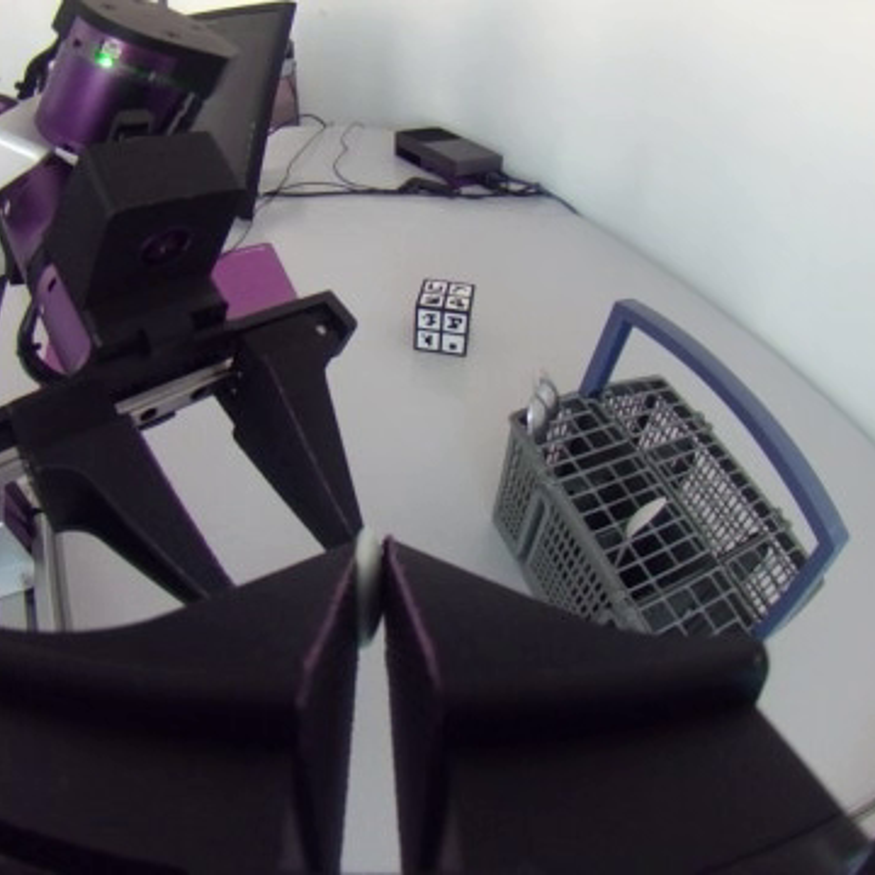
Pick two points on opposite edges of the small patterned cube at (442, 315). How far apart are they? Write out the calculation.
True size: about 8.0 cm
Edges: (438, 351), (446, 281)
Size in pixels = sqrt((446 - 438)^2 + (351 - 281)^2) = 70 px
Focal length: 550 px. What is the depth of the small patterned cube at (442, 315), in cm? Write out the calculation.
Depth = focal length * true size / size in pixels = 550 * 8.0 / 70 = 62.9 cm
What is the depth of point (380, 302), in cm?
70.6
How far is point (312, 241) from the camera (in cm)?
83.5
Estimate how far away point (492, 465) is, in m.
0.503
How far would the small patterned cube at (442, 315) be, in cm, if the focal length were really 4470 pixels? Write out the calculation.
Depth = focal length * true size / size in pixels = 4470 * 8.0 / 70 = 510.9 cm
